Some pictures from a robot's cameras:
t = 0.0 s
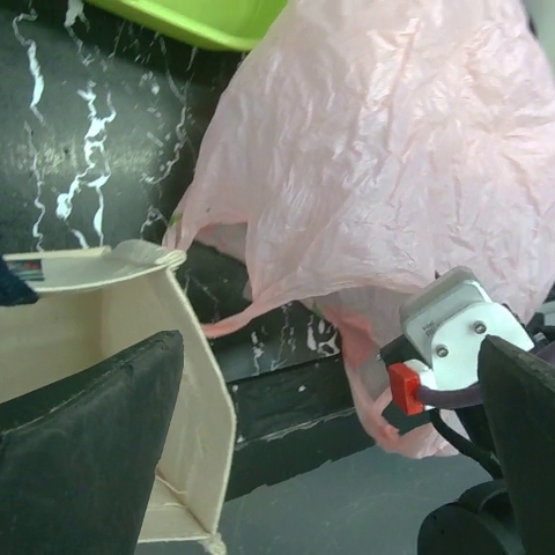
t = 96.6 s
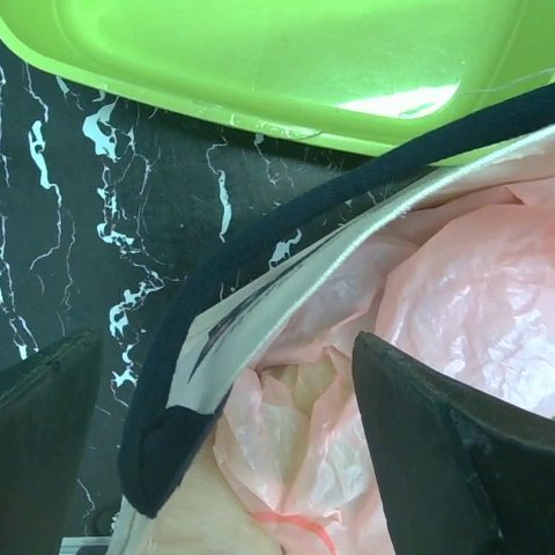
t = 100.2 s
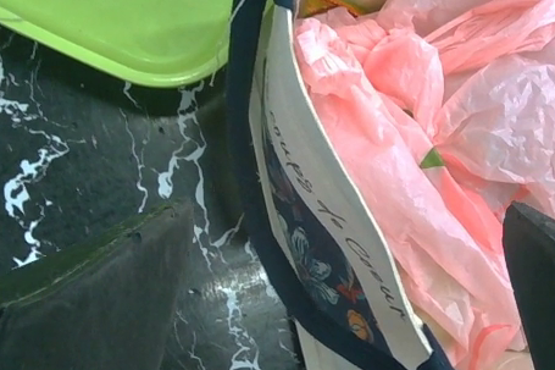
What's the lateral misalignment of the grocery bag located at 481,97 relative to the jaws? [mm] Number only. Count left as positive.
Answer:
-71
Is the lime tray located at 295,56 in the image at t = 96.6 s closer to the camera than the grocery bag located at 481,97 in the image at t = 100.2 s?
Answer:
No
